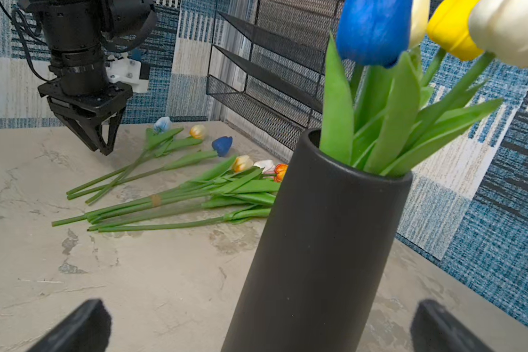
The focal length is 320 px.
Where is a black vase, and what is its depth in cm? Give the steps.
Pixel: (308, 294)
Endpoints: (250, 268), (369, 311)
Size in the image = sqrt((369 - 250)**2 + (311 - 268)**2) = 127 px
True size ~ 8.1 cm
Distance = focal length * true size / size in the image = 320 * 8.1 / 127 = 20.4 cm
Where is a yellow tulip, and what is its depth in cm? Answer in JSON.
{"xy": [449, 23], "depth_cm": 17.7}
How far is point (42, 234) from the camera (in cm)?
36.3
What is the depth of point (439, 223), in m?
0.54
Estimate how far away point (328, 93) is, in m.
0.17
